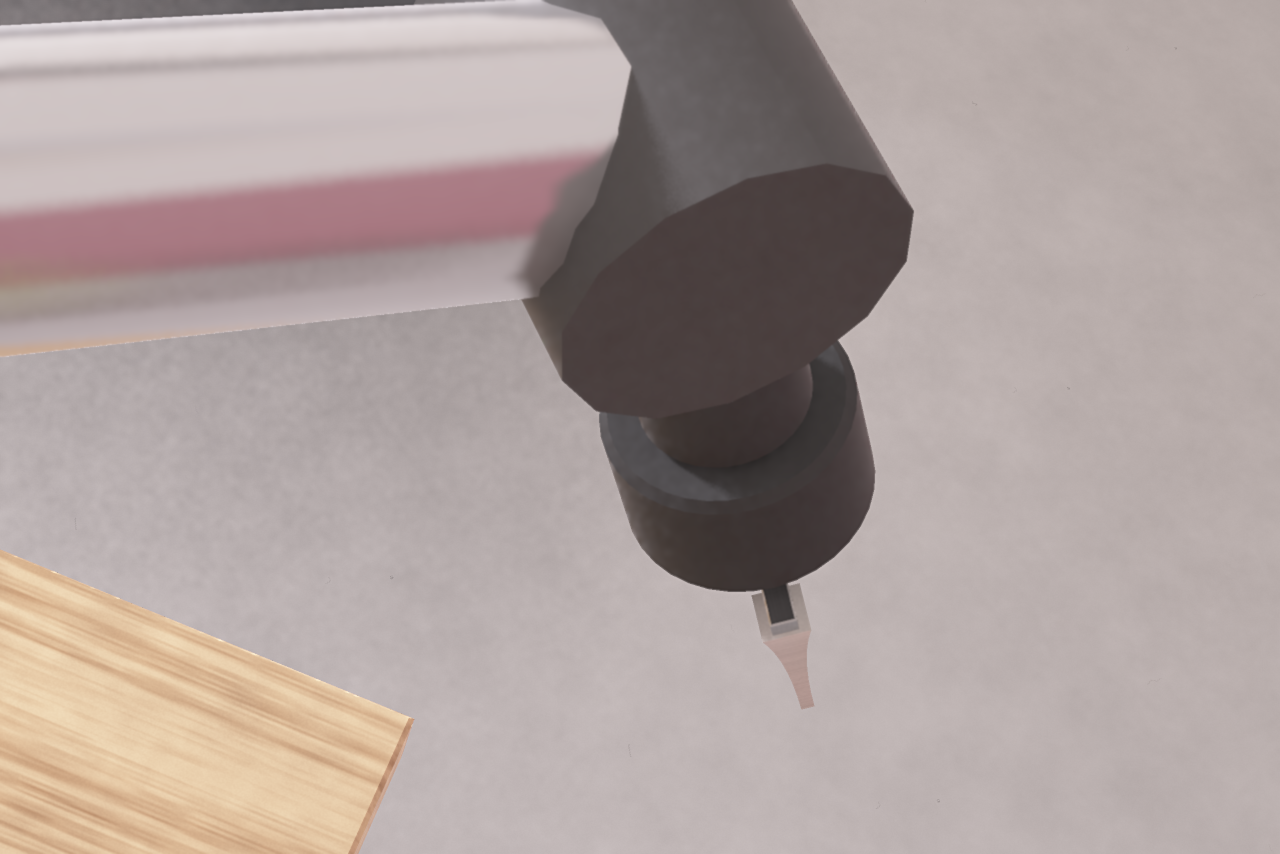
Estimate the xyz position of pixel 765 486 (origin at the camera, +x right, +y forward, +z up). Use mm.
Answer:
(36, 1034, -17)

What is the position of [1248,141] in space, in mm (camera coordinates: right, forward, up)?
(468, 2745, 220)

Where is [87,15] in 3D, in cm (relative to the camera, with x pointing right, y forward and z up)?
(-39.3, 254.0, 29.3)

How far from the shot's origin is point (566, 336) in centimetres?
91.0

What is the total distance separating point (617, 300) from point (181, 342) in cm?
150.6

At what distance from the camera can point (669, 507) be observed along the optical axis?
103.9cm

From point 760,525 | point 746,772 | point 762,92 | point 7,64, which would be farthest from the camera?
point 746,772

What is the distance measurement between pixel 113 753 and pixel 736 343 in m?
0.413

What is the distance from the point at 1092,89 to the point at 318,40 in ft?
6.337

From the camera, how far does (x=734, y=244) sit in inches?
35.72

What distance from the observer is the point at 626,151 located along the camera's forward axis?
0.896m

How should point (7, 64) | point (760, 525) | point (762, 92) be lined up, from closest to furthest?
point (7, 64)
point (762, 92)
point (760, 525)

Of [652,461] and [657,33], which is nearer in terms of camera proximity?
[657,33]

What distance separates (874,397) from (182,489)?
501mm

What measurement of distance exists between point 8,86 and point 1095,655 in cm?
167.5

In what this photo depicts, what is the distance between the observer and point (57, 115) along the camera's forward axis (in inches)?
31.80

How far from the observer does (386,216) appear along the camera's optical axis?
0.860 metres

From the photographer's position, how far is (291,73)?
33.45 inches

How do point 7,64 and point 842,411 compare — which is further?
point 842,411

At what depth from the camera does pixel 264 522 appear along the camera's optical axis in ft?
7.571

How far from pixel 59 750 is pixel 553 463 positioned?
3.736 feet

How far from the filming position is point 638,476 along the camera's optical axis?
1.044 metres
